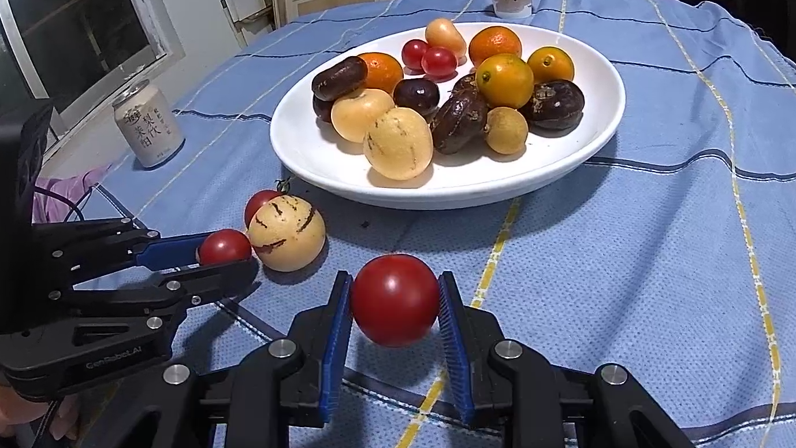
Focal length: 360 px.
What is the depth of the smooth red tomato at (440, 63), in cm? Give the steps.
Physical span ~ 3.1 cm
Edges: (421, 63), (457, 63)
Span in the image = 457 - 421 = 36 px
Depth = focal length * physical span / span in the image = 360 * 3.1 / 36 = 31.0 cm
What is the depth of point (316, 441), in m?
0.12
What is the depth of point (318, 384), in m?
0.07
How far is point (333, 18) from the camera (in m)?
0.62
